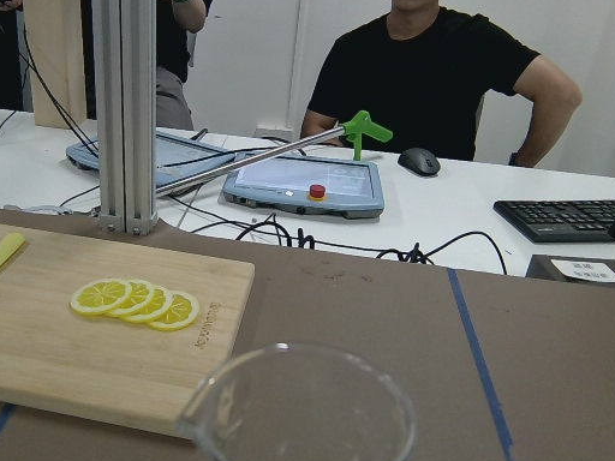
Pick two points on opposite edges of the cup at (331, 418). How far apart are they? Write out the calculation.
True size ≈ 6.6 cm
Edge pixels: (179, 418), (415, 418)
Size in the image = 415 - 179 = 236 px
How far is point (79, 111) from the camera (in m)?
1.374
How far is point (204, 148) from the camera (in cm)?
118.8
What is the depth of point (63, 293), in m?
0.552
